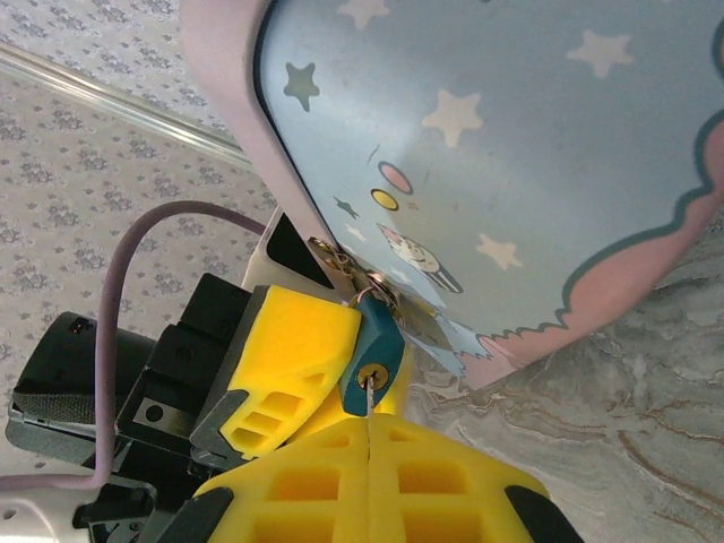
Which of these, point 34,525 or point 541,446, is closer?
point 541,446

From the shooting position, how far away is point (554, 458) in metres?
0.198

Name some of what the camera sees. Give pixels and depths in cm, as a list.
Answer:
- key (369, 398): 11.8 cm

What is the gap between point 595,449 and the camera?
0.182 m

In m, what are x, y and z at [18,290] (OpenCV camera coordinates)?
(-0.542, 0.028, 0.687)

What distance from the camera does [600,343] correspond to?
0.197m

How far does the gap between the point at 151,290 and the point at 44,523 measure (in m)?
0.581

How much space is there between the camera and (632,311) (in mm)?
187

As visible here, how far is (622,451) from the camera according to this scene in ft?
0.562

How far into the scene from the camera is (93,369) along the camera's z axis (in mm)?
211

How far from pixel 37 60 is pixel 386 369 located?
37.86 inches

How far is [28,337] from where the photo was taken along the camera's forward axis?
674 millimetres

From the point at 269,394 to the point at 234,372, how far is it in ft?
0.038

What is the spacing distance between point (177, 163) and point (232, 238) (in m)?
0.180

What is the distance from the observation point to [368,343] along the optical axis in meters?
0.115

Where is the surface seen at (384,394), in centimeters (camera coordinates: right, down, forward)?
(0.6, 3.4, 12.3)

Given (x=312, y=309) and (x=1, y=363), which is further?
(x=1, y=363)

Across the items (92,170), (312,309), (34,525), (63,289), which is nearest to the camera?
(312,309)
